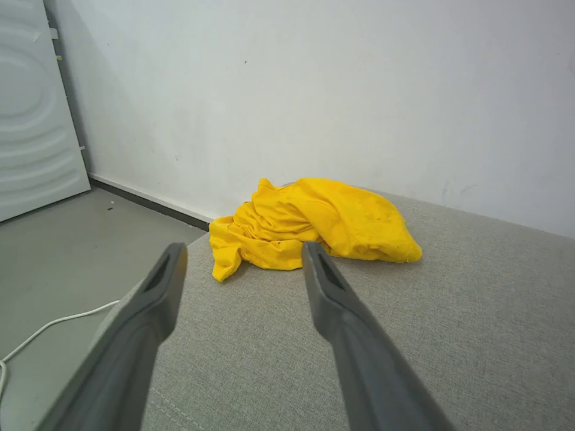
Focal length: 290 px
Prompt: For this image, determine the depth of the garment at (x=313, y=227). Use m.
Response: Roughly 0.342 m.

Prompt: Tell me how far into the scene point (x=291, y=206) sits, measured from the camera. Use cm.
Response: Roughly 34.8 cm.

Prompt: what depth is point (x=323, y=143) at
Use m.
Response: Roughly 0.765 m.

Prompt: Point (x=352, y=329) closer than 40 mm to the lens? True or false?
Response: False.

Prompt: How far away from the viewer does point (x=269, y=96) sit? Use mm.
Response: Roughly 784 mm.

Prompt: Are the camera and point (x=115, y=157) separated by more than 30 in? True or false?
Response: True.

